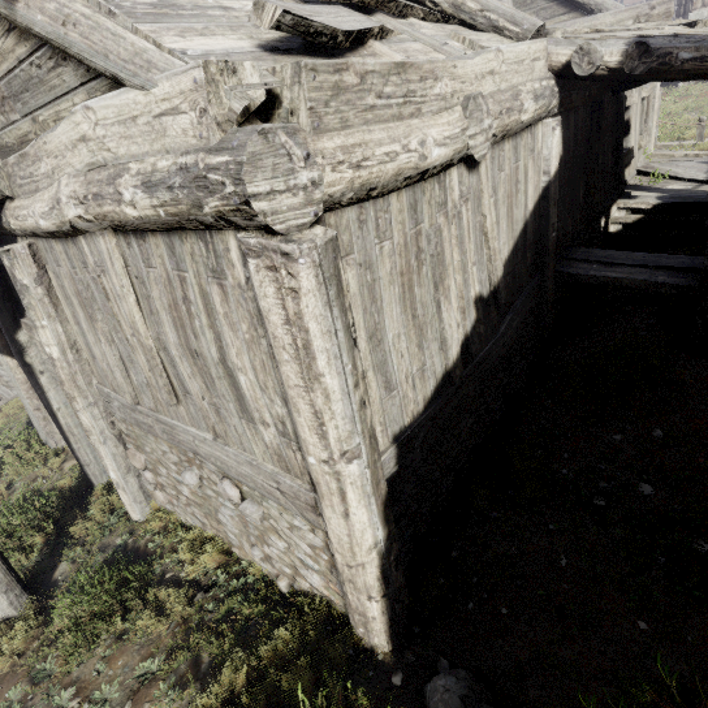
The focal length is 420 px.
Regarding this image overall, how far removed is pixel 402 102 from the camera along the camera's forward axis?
313 cm

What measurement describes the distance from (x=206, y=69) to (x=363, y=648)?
449cm

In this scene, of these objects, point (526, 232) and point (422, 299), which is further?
point (526, 232)

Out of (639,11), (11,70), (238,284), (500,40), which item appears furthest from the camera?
(639,11)

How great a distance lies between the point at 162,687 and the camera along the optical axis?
13.4ft

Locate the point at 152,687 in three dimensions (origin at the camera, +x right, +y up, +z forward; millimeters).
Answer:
(-2034, -3377, 4147)

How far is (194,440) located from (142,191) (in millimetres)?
2580

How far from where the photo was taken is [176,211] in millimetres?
2652

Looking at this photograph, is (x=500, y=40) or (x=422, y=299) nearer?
(x=422, y=299)

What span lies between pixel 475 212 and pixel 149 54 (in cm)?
313

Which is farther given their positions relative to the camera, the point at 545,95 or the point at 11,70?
the point at 545,95

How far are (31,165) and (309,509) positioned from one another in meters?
4.26

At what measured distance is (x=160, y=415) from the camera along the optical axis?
4.75 m

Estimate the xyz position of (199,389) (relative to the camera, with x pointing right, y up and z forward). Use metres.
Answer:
(-1.40, -0.33, 3.77)

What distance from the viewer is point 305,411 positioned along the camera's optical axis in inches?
106

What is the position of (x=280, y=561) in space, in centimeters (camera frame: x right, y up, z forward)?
(-80, -225, 448)

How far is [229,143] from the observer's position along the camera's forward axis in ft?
7.36

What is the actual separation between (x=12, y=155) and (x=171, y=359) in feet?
9.49

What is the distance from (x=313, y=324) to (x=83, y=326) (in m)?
4.24

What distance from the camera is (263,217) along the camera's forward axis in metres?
2.27

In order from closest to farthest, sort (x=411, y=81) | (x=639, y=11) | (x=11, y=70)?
(x=411, y=81) → (x=11, y=70) → (x=639, y=11)

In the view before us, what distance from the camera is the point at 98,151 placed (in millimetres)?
3087

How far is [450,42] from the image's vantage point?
14.4 ft
